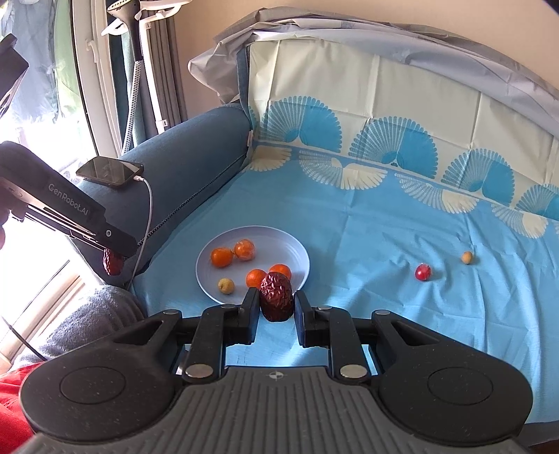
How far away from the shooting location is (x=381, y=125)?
0.64m

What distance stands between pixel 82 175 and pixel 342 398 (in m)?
0.56

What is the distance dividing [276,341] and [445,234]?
43.0 cm

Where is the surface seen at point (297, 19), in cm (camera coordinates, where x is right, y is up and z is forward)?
(6.0, 63.4, 57.7)

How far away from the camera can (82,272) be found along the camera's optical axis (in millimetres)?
404

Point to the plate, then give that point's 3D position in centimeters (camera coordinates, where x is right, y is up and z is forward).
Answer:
(297,251), at (3.5, -3.2, 46.2)

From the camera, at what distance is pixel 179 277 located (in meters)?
0.42

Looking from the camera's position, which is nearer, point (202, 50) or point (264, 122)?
point (264, 122)

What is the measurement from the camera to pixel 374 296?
0.39m

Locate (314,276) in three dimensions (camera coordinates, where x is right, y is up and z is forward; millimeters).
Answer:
(63, -72, 437)

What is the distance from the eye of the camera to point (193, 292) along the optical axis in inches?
15.99

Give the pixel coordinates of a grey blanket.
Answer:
(87, 321)

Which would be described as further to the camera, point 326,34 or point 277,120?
point 277,120

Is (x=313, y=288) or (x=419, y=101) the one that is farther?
(x=419, y=101)

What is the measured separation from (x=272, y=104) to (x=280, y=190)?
283mm

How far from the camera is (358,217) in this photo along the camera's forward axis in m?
0.56

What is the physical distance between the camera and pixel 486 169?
0.56 m

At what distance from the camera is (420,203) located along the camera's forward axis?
0.59 meters

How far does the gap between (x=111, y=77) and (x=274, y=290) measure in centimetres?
117.3
